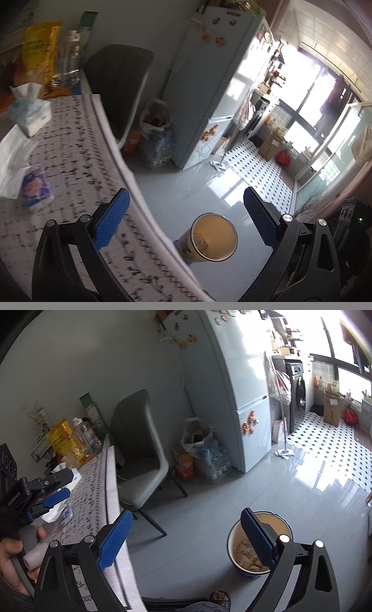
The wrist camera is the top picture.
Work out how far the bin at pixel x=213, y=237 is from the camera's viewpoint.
Roughly 66.9 cm from the viewpoint.

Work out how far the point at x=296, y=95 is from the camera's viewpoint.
Roughly 205.2 cm from the viewpoint.

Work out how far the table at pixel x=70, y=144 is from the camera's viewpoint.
Roughly 22.7 cm from the viewpoint.

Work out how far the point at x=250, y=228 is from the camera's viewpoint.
Roughly 107.8 cm from the viewpoint.

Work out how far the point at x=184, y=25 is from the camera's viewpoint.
Roughly 80.0 cm from the viewpoint.

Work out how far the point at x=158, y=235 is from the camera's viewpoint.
Roughly 19.0 cm from the viewpoint.

